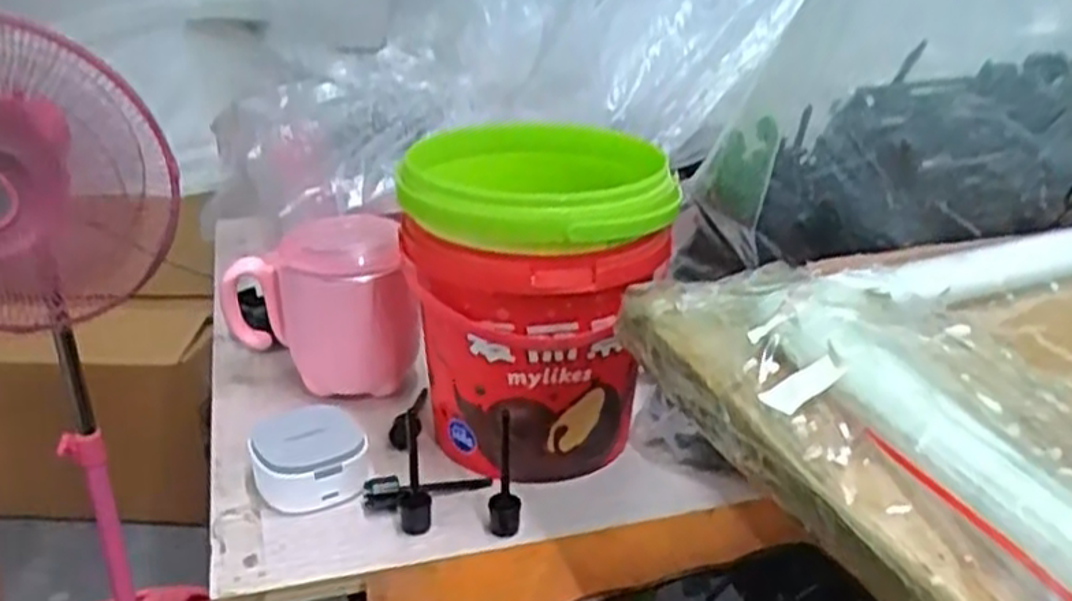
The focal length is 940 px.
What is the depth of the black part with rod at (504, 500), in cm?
43.3
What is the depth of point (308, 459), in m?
0.45
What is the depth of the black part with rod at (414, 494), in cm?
47.4
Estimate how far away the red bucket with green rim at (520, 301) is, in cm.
48.8
